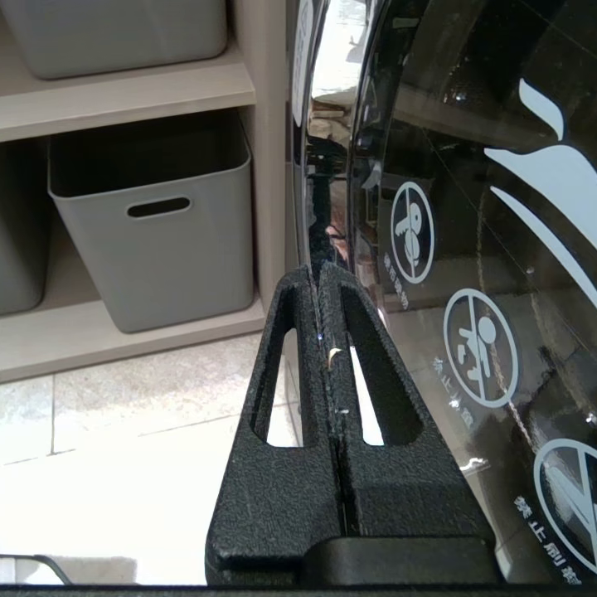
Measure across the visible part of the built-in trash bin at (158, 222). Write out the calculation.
Physical size ~ 23.6 cm
Endpoints: (72, 237), (250, 208)
Size in the image = sqrt((250 - 72)**2 + (237 - 208)**2) = 180 px
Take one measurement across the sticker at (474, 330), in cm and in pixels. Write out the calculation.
Physical size ~ 5.2 cm
Endpoints: (462, 289), (498, 405)
Size in the image = sqrt((498 - 462)**2 + (405 - 289)**2) = 121 px
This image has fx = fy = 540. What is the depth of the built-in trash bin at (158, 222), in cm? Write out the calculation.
Depth = focal length * physical size / size in the image = 540 * 23.6 / 180 = 70.8 cm
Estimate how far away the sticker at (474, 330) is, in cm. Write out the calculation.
Depth = focal length * physical size / size in the image = 540 * 5.2 / 121 = 23.2 cm
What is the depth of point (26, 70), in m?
0.638
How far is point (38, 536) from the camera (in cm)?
72.1
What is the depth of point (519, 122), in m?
0.189
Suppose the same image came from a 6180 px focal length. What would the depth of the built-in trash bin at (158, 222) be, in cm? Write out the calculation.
Depth = focal length * physical size / size in the image = 6180 * 23.6 / 180 = 810.3 cm
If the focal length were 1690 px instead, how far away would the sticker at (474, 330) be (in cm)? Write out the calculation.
Depth = focal length * physical size / size in the image = 1690 * 5.2 / 121 = 72.6 cm
